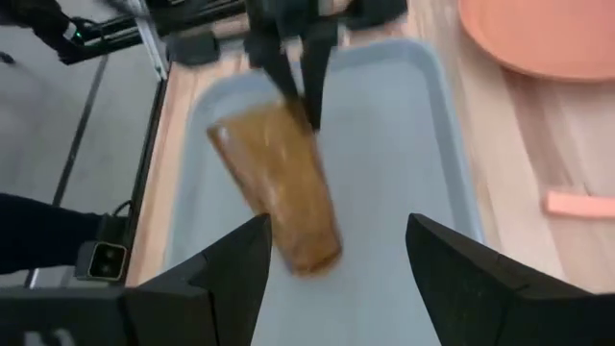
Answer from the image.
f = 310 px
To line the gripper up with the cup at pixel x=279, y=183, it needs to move 3.9cm to the left.
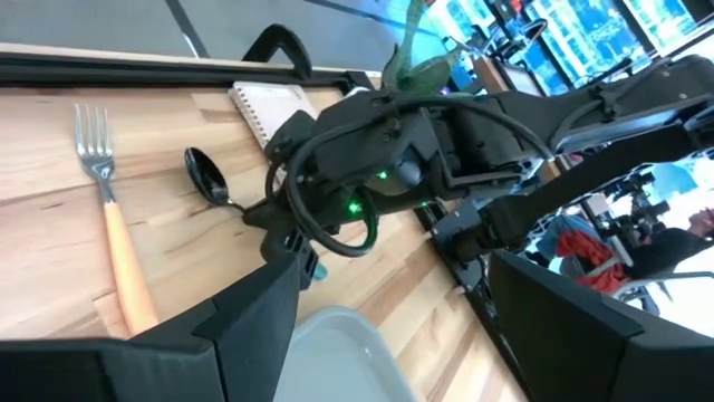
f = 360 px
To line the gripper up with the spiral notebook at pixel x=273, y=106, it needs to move 12.7cm to the left.
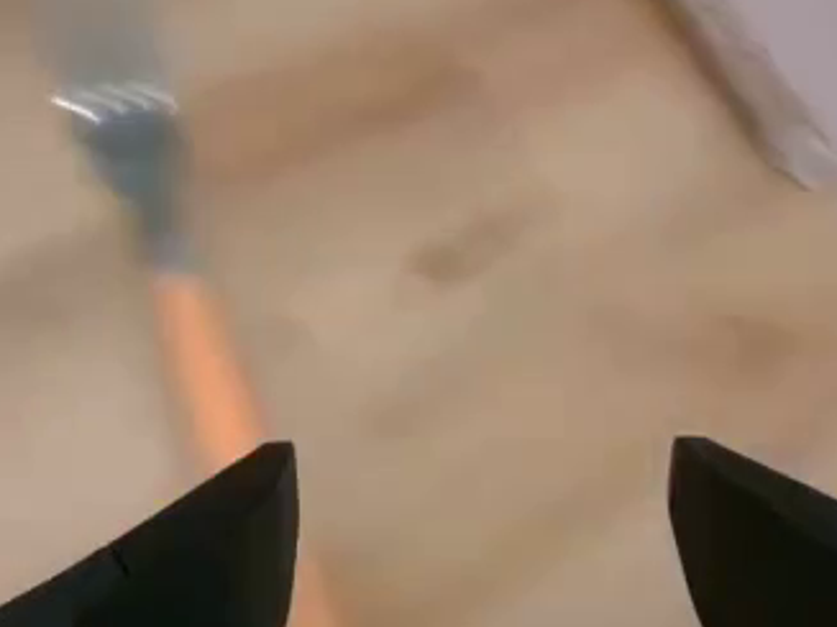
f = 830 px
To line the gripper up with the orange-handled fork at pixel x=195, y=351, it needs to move 6.0cm to the left.
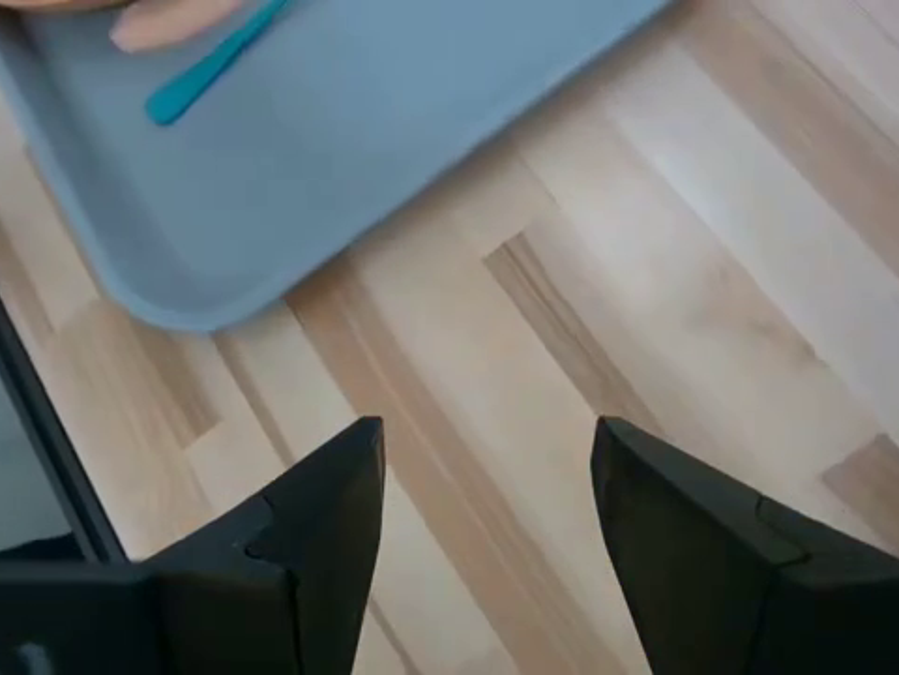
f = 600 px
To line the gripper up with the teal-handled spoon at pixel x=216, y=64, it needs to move 13.5cm to the left.
